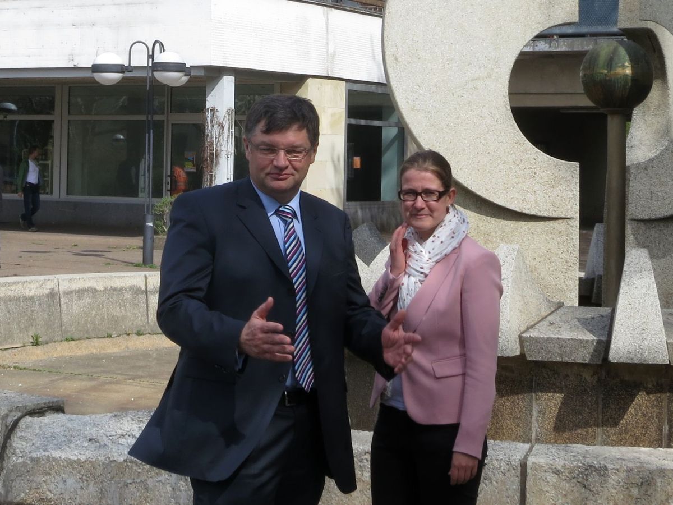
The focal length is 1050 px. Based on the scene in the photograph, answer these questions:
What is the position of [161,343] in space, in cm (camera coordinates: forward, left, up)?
(893, 149, -78)

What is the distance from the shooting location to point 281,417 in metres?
2.89

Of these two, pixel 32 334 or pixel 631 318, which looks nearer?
pixel 631 318

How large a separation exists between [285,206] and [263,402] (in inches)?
21.9

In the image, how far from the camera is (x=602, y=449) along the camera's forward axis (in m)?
3.62

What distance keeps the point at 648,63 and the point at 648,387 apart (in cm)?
304

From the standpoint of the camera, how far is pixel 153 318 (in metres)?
8.93

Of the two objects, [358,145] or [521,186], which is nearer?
[521,186]

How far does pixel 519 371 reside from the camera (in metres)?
5.19

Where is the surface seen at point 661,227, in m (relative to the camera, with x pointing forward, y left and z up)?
(7.00, -2.16, 0.17)

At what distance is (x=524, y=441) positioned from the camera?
5.18 meters

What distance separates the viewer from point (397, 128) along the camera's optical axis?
26037 mm

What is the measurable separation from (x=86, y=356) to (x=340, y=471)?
587cm

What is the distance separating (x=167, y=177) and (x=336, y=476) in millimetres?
20991

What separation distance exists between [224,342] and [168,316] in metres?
0.20

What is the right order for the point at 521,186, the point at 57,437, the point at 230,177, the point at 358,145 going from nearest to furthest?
the point at 57,437, the point at 521,186, the point at 230,177, the point at 358,145

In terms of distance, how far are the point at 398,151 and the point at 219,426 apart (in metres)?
23.7

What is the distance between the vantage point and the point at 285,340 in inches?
101

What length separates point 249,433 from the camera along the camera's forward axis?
2.82 metres

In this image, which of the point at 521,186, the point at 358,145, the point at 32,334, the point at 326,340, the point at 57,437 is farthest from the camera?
the point at 358,145

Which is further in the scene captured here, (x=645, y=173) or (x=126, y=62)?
(x=126, y=62)

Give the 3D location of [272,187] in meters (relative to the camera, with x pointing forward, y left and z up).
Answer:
(2.91, 0.18, 0.18)

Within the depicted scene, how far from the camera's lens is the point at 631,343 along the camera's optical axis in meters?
4.77
